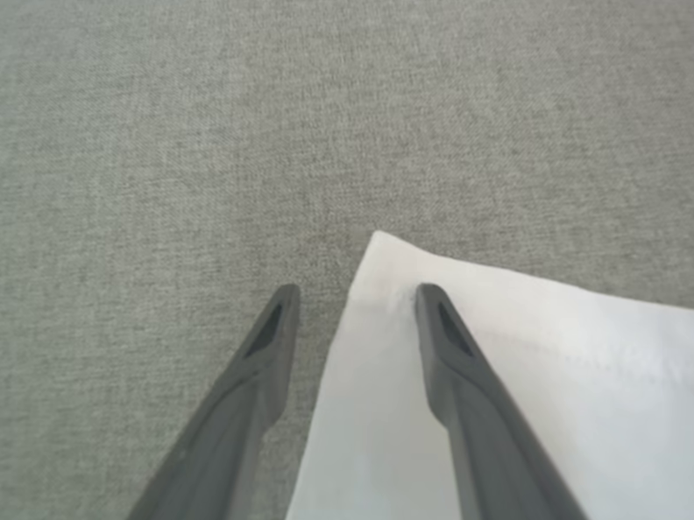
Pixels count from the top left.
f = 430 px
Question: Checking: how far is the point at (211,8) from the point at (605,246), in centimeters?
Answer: 13.7 cm.

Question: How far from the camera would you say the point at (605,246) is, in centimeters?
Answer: 10.0 cm.

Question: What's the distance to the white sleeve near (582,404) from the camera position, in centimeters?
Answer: 9.7 cm.

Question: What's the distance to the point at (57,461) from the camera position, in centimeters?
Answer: 9.9 cm.

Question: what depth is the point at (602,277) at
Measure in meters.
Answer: 0.098 m.

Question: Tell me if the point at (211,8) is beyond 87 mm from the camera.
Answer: Yes.

